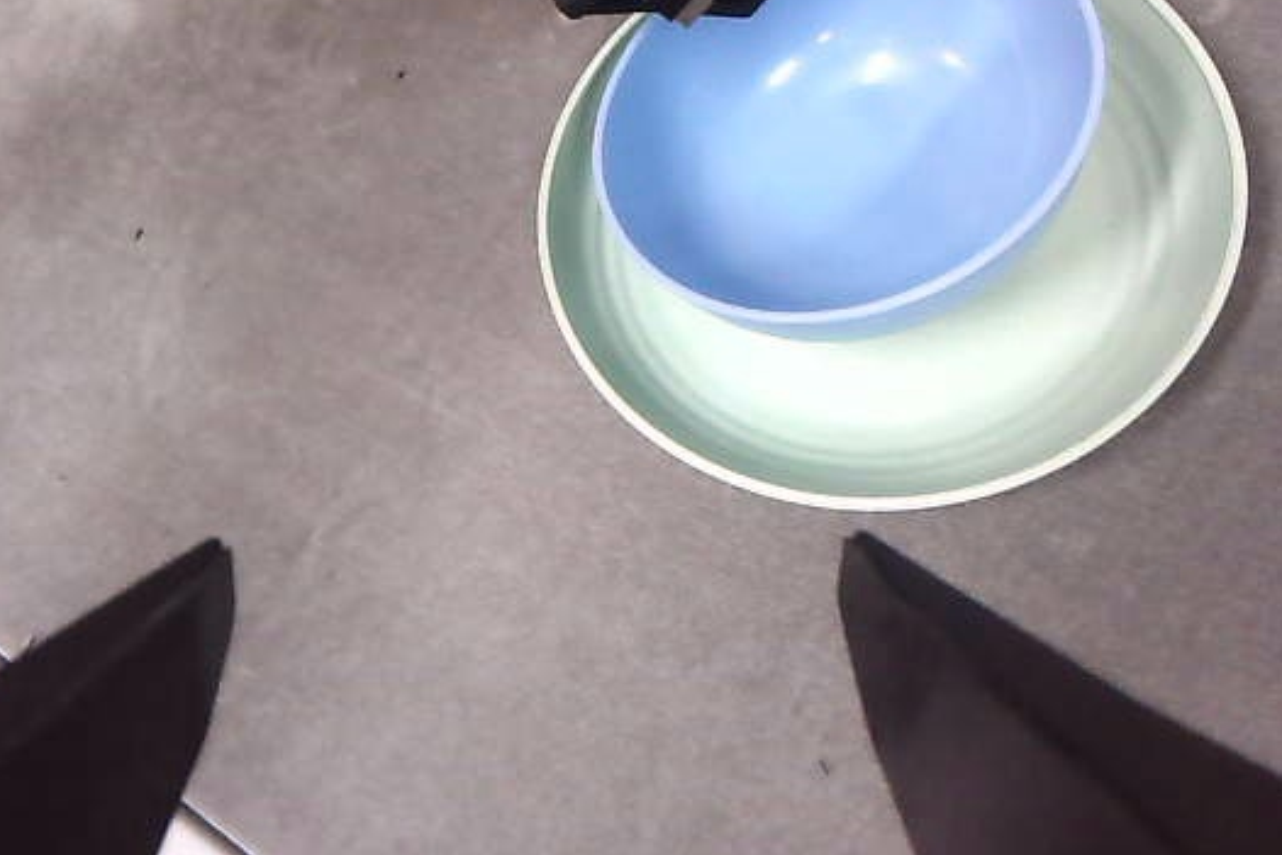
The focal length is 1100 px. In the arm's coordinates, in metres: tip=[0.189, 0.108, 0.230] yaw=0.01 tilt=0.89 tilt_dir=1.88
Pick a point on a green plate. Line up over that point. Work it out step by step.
Green plate: at (910, 425)
Spot straight below the gripper: (793, 748)
Offset right in the picture ≈ 0.043 m
Offset up in the picture ≈ 0.086 m
Picture right, in the arm's axes = (cos(yaw), sin(yaw)) = (cos(0.01), sin(0.01)) = (1.000, 0.010)
Picture up, in the arm's axes = (-sin(yaw), cos(yaw)) = (-0.010, 1.000)
Move = offset right × picture right + offset up × picture up = 0.043 × (1.000, 0.010) + 0.086 × (-0.010, 1.000) = (0.042, 0.086) m
Goal = tip + move = (0.189, 0.108) + (0.042, 0.086) = (0.231, 0.194) m
Distance to move = √(0.042² + 0.086²) = 0.096 m
Lined up before moving (within 0.02 m)? 0.096 ≥ 0.02, so no
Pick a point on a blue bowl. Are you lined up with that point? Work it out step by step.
Blue bowl: at (849, 105)
Spot straight below the gripper: (793, 748)
Offset right in the picture ≈ 0.039 m
Offset up in the picture ≈ 0.192 m
Picture right, in the arm's axes = (cos(yaw), sin(yaw)) = (cos(0.01), sin(0.01)) = (1.000, 0.010)
Picture up, in the arm's axes = (-sin(yaw), cos(yaw)) = (-0.010, 1.000)
Move = offset right × picture right + offset up × picture up = 0.039 × (1.000, 0.010) + 0.192 × (-0.010, 1.000) = (0.037, 0.192) m
Goal = tip + move = (0.189, 0.108) + (0.037, 0.192) = (0.226, 0.300) m
Distance to move = √(0.037² + 0.192²) = 0.196 m
Lined up (within 0.02 m)? 0.196 ≥ 0.02, so no
